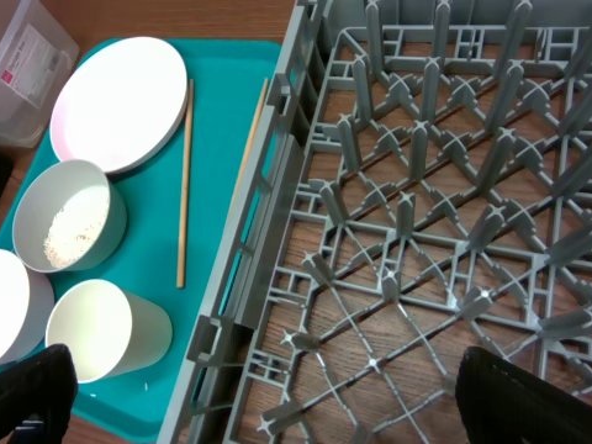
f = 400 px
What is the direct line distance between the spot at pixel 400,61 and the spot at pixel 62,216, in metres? ~0.390 m.
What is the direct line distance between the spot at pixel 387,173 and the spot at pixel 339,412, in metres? ~0.200 m.
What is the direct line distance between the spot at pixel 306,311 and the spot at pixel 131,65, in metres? ~0.379 m.
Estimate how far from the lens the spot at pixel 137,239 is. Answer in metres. ~0.406 m.
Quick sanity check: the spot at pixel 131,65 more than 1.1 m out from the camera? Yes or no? No.
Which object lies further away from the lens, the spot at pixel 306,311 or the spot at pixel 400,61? The spot at pixel 400,61.
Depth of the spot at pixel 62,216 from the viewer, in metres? ~0.428 m.
